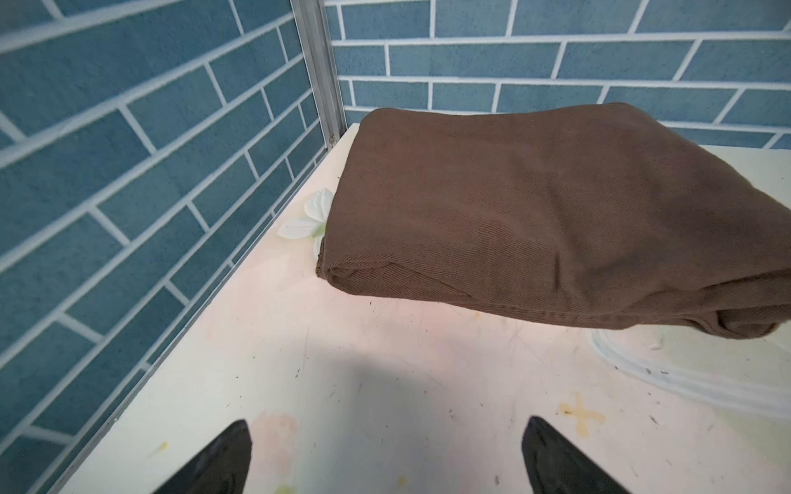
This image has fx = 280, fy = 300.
gripper lateral delta to the folded trousers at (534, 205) - right by 13.1 centimeters
fingertip plane to the folded trousers - 17.2 centimeters
